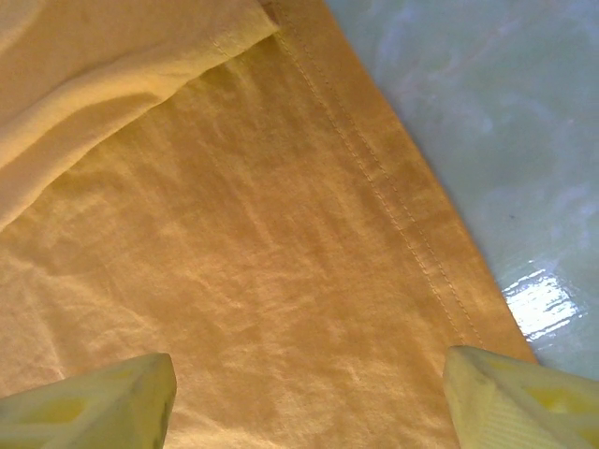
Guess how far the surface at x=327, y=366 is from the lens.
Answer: approx. 6.5 in
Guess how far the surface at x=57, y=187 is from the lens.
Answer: approx. 7.3 in
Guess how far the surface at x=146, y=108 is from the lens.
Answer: approx. 6.5 in
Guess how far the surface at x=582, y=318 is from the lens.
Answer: approx. 5.3 in
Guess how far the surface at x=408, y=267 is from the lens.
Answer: approx. 5.8 in
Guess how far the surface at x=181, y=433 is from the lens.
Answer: approx. 7.5 in
